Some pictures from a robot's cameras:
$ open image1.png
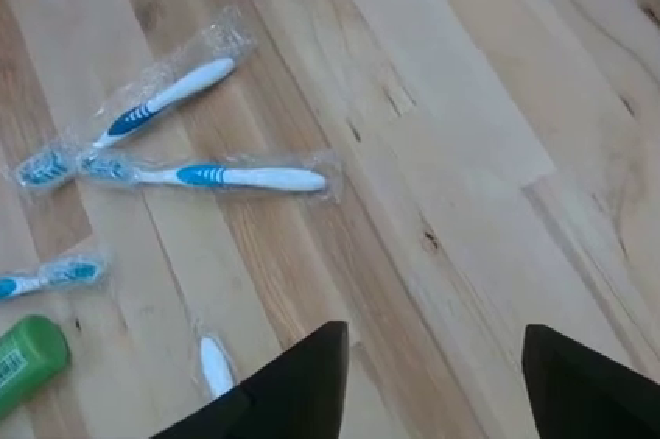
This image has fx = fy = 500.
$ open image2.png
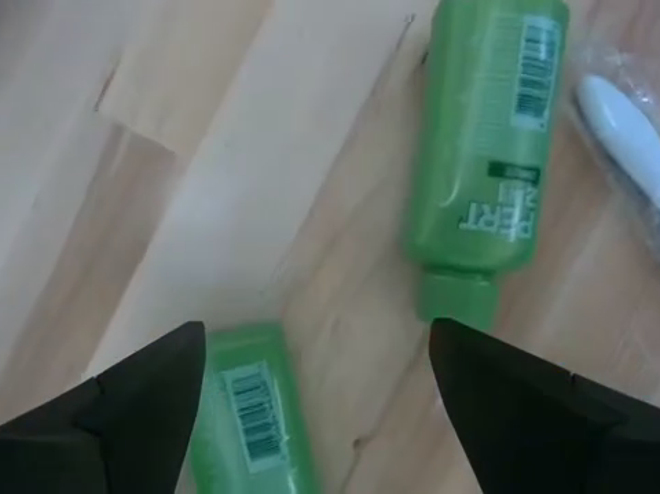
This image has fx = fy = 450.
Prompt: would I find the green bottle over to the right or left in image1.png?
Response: left

